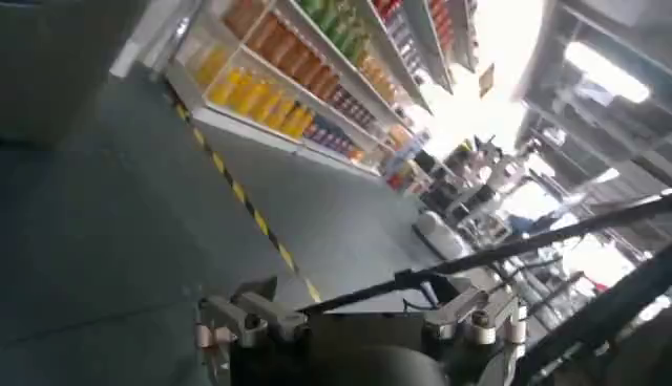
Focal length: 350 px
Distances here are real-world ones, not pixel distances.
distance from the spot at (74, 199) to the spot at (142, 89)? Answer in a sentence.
A straight line from the spot at (74, 199) to the spot at (142, 89) would be 0.97 m long.
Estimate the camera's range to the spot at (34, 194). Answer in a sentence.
In this image, the depth of the spot at (34, 194) is roughly 0.77 m.
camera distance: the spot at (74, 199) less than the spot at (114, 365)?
No
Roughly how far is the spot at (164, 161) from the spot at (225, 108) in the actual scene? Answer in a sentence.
The direct distance between the spot at (164, 161) and the spot at (225, 108) works out to 0.62 m.
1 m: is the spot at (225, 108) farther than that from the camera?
Yes
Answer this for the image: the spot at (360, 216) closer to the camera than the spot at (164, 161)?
No
